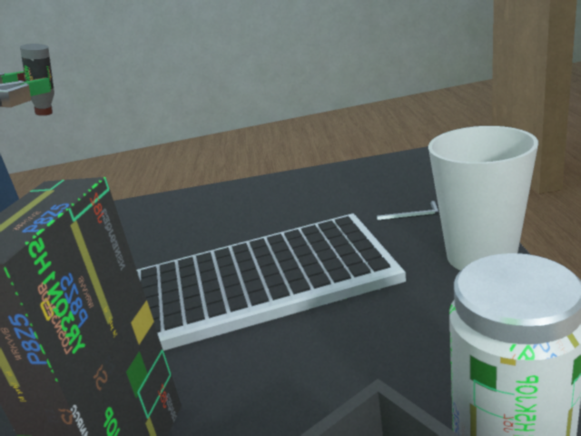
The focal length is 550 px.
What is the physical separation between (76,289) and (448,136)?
1.145ft

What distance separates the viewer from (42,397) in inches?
10.96

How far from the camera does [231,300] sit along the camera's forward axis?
0.483 metres

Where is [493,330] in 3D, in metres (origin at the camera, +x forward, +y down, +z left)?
(0.257, 0.053, -0.095)

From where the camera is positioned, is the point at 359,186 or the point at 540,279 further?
the point at 359,186

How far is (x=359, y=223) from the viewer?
0.578 meters

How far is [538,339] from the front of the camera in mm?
251

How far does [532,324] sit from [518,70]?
2110mm

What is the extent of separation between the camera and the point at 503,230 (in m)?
0.461

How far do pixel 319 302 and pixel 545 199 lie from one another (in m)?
1.863

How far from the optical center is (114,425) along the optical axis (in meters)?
0.316

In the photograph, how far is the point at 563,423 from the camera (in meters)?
0.276

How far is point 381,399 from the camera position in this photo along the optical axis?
0.285m

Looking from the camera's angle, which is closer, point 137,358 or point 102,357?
point 102,357

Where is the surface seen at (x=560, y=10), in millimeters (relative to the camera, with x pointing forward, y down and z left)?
(1819, -690, -898)

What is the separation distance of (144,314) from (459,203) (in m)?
0.268

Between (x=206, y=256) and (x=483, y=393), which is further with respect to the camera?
(x=206, y=256)
